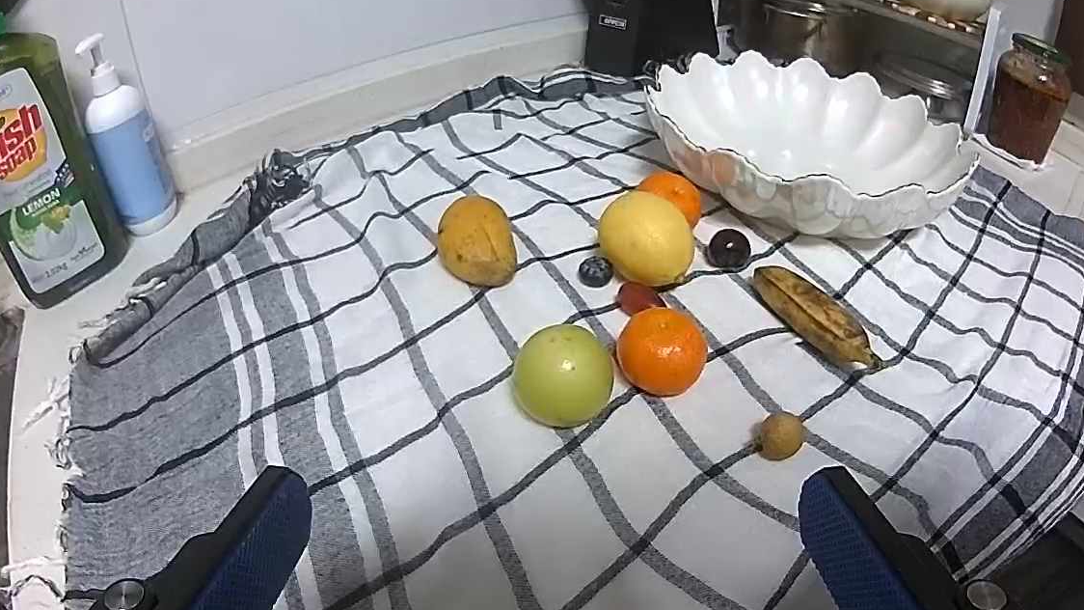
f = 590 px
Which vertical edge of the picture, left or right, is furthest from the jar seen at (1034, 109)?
left
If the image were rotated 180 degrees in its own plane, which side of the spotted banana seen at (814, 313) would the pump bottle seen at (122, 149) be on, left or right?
right
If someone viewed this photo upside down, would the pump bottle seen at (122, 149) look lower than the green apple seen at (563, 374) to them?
yes
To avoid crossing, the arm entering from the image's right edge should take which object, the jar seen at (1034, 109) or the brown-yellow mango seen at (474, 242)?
the jar
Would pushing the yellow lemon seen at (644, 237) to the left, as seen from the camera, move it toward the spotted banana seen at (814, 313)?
no
